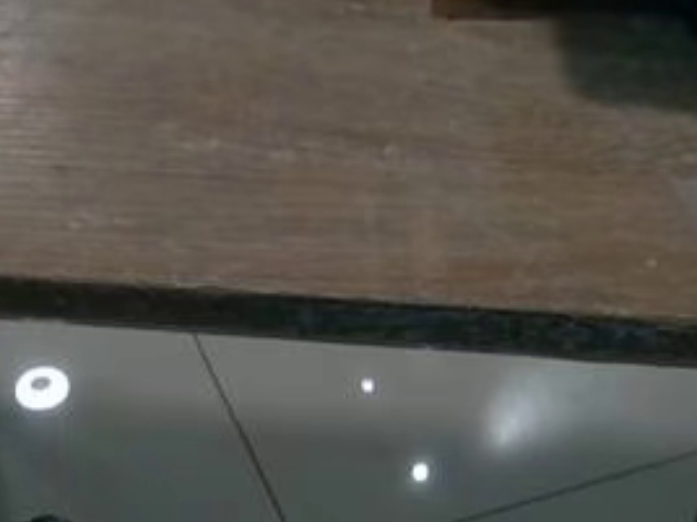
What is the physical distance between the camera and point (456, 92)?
24.5cm

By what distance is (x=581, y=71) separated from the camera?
0.845 ft

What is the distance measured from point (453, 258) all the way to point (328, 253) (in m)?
0.023

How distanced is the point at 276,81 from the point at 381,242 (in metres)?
0.061

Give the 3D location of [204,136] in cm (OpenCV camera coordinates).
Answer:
(-2.9, -2.5, 22.0)

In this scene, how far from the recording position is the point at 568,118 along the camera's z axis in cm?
24.0

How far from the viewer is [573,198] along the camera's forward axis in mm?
215

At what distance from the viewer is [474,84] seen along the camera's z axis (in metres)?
0.248

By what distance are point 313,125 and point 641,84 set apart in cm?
8.0

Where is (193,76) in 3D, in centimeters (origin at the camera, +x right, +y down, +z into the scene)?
(-3.4, -4.0, 23.9)

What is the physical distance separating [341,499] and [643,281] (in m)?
0.858

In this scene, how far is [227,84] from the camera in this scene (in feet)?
0.779

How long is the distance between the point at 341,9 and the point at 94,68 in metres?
0.067

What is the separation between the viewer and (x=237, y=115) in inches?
8.97

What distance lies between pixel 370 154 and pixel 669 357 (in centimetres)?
7.2

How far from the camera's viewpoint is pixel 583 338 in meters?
0.189

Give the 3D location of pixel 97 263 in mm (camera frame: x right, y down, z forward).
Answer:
(-43, 1, 183)

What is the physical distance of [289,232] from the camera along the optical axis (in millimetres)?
196
